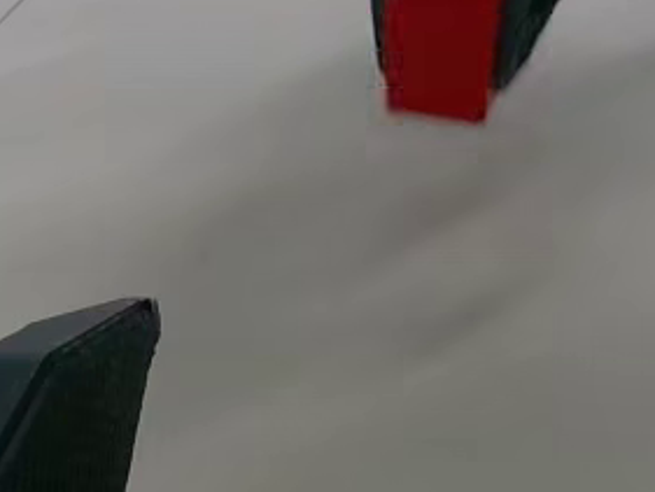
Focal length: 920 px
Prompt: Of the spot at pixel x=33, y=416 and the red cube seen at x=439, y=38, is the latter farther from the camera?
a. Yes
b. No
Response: a.

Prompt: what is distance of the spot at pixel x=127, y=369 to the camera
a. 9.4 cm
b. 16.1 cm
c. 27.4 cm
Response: a.

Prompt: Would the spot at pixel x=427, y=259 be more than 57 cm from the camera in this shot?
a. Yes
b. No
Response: b.

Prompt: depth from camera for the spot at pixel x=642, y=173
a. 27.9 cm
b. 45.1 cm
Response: a.

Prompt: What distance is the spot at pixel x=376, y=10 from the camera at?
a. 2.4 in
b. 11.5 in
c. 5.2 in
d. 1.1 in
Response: b.

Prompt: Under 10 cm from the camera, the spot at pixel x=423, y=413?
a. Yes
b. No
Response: b.

